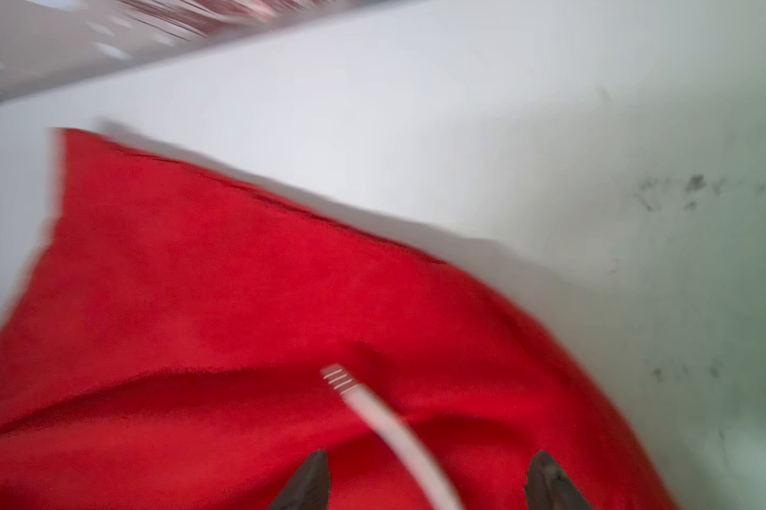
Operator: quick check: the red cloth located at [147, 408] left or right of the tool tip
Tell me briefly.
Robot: That's left.
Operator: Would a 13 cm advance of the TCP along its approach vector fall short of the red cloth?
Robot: no
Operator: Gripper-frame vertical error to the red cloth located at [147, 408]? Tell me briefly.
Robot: Shift 7.7 cm down.
